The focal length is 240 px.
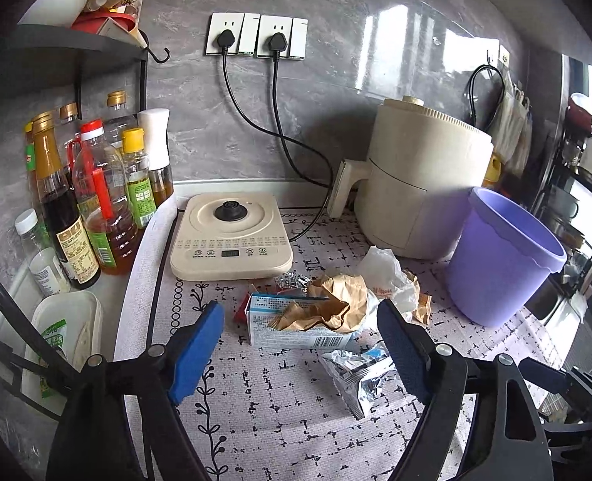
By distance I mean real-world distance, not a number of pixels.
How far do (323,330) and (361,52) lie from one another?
0.495 metres

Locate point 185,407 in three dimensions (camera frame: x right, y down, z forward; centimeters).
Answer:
(-10.4, 15.7, 16.4)

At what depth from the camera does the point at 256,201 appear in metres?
0.440

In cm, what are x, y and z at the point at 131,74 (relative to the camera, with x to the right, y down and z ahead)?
(-29.8, -29.9, 26.8)

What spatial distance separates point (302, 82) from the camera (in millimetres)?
375

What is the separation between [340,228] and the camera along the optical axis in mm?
454

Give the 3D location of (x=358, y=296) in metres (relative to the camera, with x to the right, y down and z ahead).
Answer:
(0.057, 0.051, 0.206)

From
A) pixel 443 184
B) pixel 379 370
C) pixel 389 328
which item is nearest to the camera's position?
pixel 389 328

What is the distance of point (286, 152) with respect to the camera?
0.443m

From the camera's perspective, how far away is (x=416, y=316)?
0.272 meters

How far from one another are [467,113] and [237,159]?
0.630 metres

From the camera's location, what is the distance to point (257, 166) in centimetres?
46.0

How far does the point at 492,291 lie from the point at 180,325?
1.324 ft

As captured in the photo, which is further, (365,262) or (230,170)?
(230,170)

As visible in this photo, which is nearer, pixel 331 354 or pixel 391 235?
pixel 331 354

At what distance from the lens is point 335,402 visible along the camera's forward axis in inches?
7.52

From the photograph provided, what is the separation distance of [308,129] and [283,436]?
485 mm

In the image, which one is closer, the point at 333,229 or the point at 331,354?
the point at 331,354

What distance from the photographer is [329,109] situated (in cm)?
42.0

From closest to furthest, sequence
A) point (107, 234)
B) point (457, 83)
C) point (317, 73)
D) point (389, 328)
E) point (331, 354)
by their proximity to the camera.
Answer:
point (389, 328), point (331, 354), point (107, 234), point (317, 73), point (457, 83)

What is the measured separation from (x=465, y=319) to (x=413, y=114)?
31.6 centimetres

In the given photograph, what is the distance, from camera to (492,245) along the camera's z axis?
0.739ft

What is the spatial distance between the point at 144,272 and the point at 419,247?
431 millimetres
